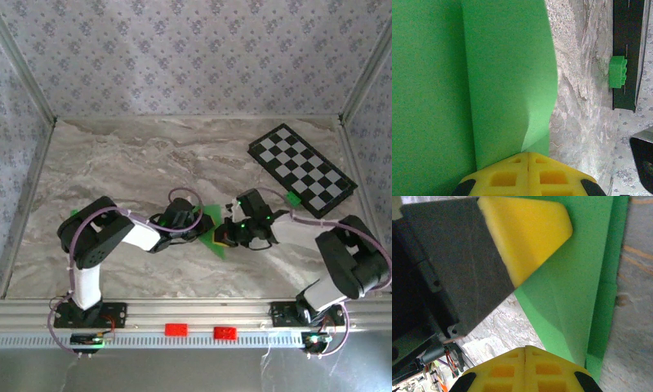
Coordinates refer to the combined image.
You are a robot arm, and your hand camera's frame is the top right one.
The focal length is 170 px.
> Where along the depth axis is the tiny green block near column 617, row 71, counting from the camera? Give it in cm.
That's 28.3 cm.
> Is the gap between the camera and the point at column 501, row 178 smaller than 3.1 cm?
no
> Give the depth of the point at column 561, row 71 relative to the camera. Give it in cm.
I'd estimate 13.5 cm.
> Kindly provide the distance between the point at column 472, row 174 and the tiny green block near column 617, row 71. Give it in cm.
29.2 cm or so.
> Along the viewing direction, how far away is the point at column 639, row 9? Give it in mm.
Roughly 246 mm from the viewpoint.
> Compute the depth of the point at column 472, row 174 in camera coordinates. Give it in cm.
About 6.7 cm from the camera.
